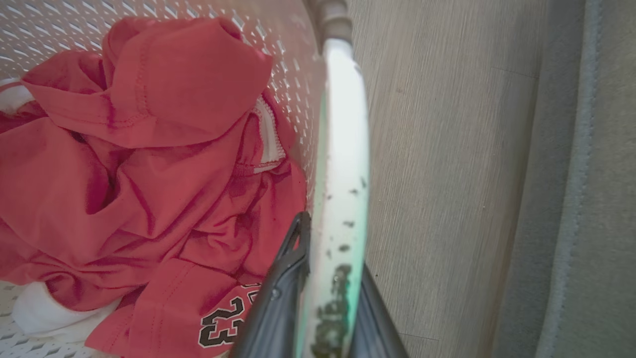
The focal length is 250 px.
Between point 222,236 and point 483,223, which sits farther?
point 483,223

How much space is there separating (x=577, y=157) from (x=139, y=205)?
296mm

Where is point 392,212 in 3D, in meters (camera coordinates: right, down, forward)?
(0.081, 0.037, 0.267)

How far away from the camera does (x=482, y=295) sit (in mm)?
257

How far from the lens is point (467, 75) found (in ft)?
0.900

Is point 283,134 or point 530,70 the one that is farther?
point 530,70

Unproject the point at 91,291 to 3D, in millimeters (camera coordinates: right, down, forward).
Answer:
(-170, 85, 179)

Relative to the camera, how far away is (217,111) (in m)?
0.156

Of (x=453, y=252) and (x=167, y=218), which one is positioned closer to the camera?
(x=167, y=218)

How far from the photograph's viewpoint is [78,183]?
0.531ft

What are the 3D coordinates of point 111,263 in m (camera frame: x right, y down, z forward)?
(-0.155, 0.064, 0.181)

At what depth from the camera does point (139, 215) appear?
6.72 inches

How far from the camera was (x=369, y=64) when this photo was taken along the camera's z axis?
28.2 centimetres

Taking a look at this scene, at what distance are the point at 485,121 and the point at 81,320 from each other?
16.27 inches

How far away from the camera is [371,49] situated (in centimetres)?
28.2

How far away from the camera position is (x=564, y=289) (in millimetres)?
148

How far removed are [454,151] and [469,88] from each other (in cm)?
7.4

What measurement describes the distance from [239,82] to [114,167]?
0.381ft

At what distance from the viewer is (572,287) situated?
14.3 centimetres

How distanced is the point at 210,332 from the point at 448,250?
23.5cm

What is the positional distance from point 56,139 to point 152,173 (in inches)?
2.93
